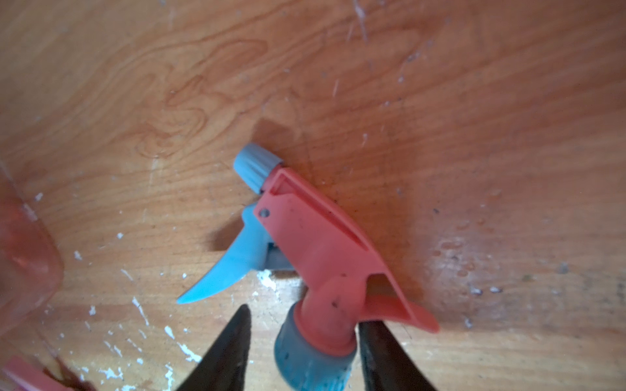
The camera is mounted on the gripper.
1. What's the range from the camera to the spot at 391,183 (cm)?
8.2 cm
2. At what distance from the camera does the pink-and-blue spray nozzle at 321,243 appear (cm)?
7.8 cm
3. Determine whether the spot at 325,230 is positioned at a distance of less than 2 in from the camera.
no
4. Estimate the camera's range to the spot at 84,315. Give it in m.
0.169 m
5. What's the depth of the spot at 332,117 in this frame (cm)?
8.2 cm
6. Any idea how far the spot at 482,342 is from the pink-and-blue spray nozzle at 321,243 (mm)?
78 mm
